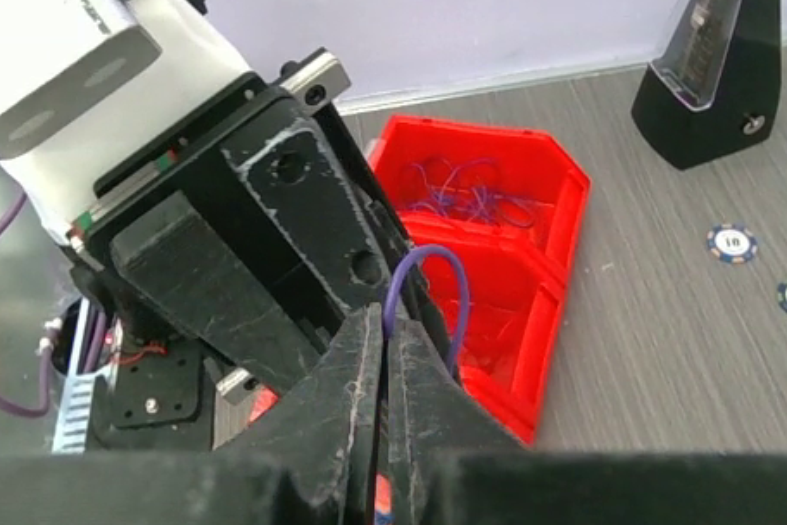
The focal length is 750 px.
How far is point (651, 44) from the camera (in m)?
0.859
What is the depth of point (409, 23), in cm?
80.6
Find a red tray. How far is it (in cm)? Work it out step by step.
Location: (439, 156)
Endpoints: (381, 140), (580, 218)
Size in the image = √((580 − 381)² + (218 − 140)²) = 214 px
Actual size ≈ 18.2 cm
Distance from the camera = focal length × actual size ÷ size in the image = 750 × 18.2 ÷ 214 = 63.8 cm
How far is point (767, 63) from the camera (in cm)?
63.1
